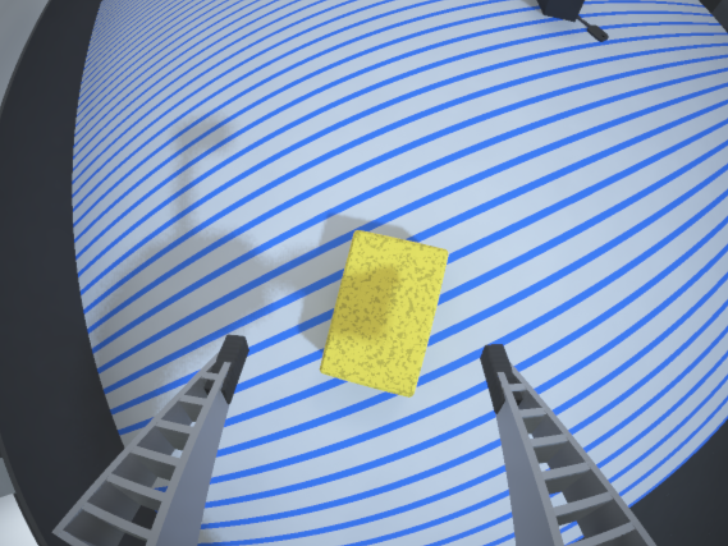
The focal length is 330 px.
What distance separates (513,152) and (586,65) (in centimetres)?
14.6

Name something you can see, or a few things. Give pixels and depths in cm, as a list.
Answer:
- sponge [384, 312]: 17.8 cm
- key [595, 31]: 21.9 cm

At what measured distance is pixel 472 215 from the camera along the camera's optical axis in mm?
217

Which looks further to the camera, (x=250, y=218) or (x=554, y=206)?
(x=250, y=218)

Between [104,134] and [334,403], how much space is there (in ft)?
1.33

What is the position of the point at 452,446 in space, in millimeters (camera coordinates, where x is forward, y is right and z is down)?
(197, 60, 118)

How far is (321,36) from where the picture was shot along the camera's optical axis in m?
0.26

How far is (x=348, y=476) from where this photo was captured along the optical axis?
203 millimetres

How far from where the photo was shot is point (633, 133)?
0.672 ft

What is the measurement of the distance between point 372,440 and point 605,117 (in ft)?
1.06

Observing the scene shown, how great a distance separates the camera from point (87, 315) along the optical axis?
0.846 ft

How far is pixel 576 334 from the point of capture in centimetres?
19.5

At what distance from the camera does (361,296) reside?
181 mm

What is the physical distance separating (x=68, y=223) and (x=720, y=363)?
0.69m

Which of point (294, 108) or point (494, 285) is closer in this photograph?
point (494, 285)

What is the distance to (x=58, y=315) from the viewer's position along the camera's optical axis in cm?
22.3

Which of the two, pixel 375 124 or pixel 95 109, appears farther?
pixel 95 109

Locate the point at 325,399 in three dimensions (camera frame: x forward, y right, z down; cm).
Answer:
(21.4, -2.6, 8.7)
